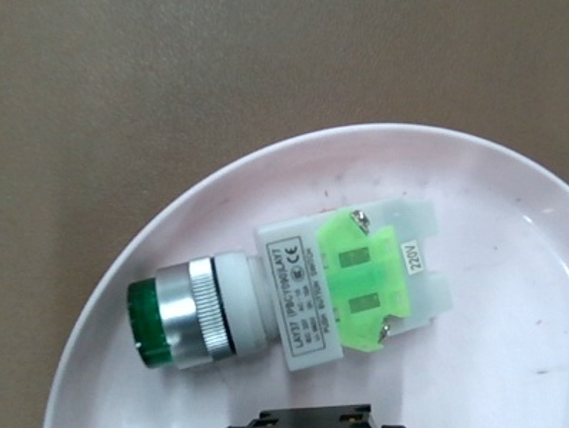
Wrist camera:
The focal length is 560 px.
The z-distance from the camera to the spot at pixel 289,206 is 0.163 m.
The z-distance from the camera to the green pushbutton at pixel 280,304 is 0.140 m.
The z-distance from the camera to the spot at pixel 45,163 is 0.162 m.
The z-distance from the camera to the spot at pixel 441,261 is 0.171 m.
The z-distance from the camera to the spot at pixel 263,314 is 0.144 m.
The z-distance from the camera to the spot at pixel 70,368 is 0.145 m.
